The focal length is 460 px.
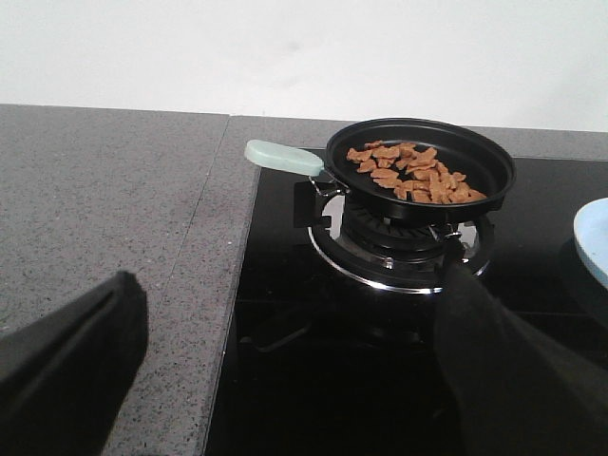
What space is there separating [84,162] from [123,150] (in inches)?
1.96

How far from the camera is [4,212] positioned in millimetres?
471

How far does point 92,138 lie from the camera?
23.88 inches

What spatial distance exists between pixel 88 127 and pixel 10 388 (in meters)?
0.631

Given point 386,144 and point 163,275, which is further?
point 386,144

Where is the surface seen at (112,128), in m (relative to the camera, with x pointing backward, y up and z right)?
(-0.632, 0.106, -0.259)

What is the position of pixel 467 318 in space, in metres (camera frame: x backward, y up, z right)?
(-0.096, -0.023, 0.034)

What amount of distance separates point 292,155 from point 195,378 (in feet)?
0.578

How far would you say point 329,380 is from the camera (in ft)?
1.061

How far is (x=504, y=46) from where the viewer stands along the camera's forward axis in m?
0.623

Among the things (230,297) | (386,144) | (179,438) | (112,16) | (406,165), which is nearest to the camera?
(179,438)

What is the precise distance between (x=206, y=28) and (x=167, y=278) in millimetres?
365

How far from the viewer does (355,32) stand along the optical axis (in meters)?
0.617

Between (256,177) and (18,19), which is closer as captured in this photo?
(256,177)

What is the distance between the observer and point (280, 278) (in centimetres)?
40.4

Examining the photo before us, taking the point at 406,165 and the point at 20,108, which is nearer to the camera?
the point at 406,165

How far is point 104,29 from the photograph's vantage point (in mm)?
619

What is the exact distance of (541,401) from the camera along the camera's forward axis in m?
0.074

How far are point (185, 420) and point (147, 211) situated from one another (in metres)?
0.240

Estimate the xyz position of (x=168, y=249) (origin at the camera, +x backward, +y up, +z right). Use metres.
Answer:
(-0.435, -0.039, -0.127)

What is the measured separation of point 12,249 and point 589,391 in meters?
0.472

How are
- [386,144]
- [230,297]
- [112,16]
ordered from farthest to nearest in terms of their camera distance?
[112,16]
[386,144]
[230,297]

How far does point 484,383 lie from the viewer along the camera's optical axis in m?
0.089
